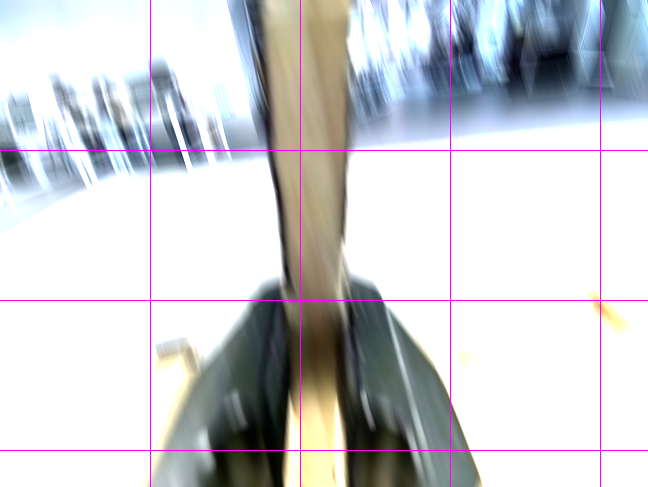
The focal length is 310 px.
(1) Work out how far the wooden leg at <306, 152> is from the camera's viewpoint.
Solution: 5.2 cm.
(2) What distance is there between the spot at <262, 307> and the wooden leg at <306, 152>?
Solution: 3.6 cm.
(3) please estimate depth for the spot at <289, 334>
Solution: 6.8 cm.
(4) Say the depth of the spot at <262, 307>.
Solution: 7.0 cm.
